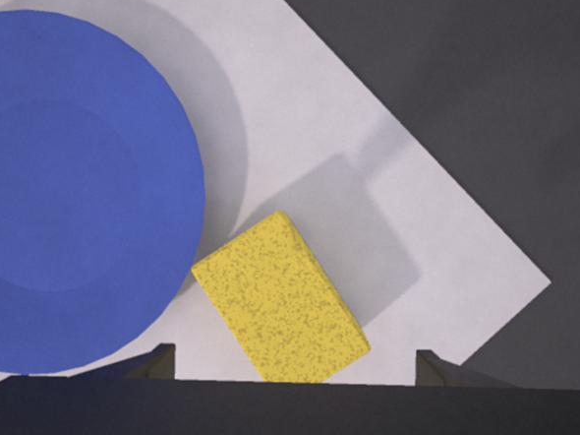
The distance separating the plate at (x=78, y=193) and point (x=7, y=341) is roughly 10.2 cm.
In this image, the depth of point (x=439, y=310) is roughly 22.3 cm.
Between point (x=400, y=297) and the sponge at (x=281, y=304), the greater distance from the camera belongs to point (x=400, y=297).
Along the camera's viewing axis, the plate at (x=78, y=193) is 22.8 cm out.
